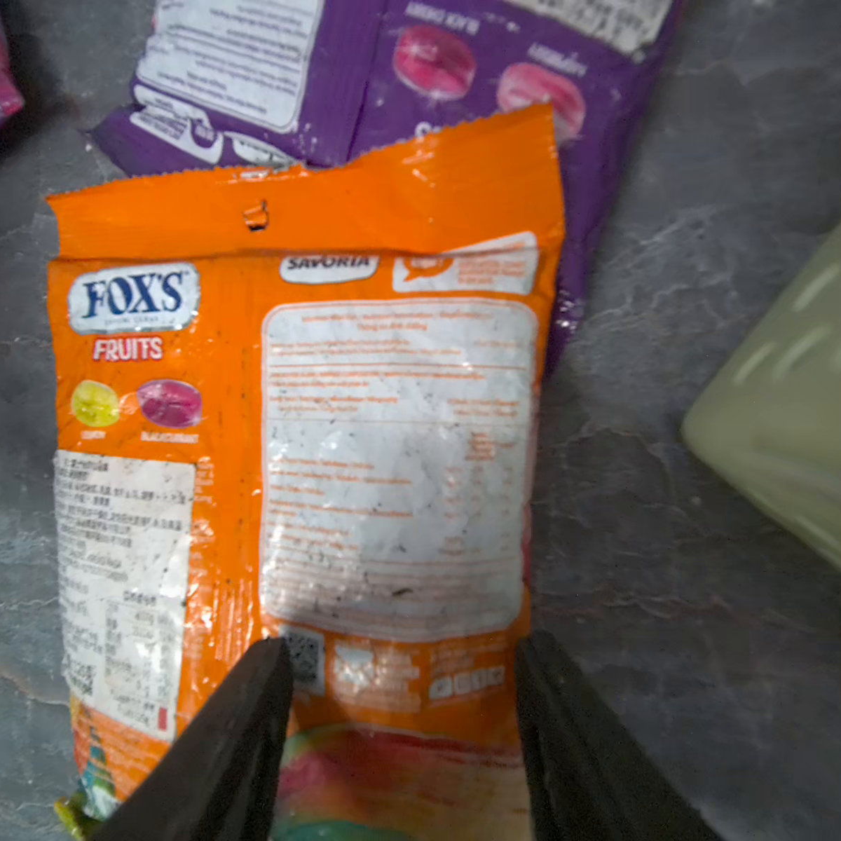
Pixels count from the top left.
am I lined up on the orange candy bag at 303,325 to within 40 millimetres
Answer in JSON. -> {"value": false}
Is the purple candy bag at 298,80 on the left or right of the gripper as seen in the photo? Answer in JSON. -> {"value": "left"}
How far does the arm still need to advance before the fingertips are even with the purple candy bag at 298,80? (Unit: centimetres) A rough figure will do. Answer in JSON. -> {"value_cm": 7}
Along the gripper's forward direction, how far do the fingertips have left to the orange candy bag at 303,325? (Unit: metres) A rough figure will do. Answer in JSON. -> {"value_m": 0.04}
